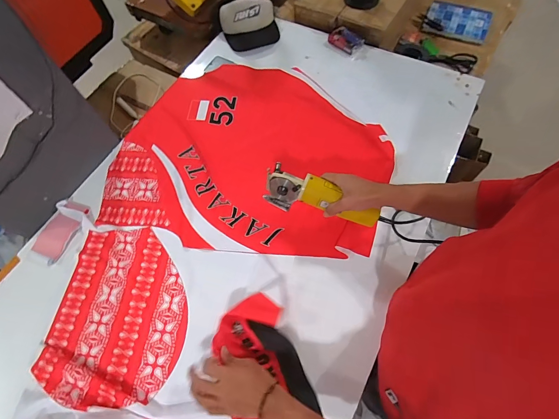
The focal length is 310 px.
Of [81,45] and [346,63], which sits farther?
[81,45]

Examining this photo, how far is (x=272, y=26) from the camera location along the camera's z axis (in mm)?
973

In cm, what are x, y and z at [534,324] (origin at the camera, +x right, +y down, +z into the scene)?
(19.3, 8.7, 23.3)

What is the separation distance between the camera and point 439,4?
102.4 centimetres

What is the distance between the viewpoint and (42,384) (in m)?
0.569

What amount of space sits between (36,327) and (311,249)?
23.54 inches

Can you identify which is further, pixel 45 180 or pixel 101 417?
pixel 45 180

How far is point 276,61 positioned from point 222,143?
1.063 ft

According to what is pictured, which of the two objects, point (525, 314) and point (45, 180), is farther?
point (45, 180)

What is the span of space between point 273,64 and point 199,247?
59.2 cm

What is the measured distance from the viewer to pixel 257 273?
0.664 meters

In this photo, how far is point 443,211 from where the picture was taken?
533mm

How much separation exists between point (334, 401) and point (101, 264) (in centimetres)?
55.8

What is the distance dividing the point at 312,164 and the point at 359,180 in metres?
0.189

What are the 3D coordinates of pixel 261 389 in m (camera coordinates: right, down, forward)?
(-0.030, 0.290, 0.498)

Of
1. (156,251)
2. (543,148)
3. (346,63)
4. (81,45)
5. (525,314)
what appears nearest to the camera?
(525,314)

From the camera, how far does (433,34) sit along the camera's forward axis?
1.005 meters

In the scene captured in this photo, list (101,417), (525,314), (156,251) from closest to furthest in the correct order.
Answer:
(525,314)
(101,417)
(156,251)

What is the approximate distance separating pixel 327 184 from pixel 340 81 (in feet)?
1.366

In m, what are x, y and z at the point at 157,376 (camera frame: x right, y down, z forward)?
(-0.231, 0.317, 0.584)

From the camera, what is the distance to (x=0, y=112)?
559 millimetres

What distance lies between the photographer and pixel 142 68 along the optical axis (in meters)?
1.095

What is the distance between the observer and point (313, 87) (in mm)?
860
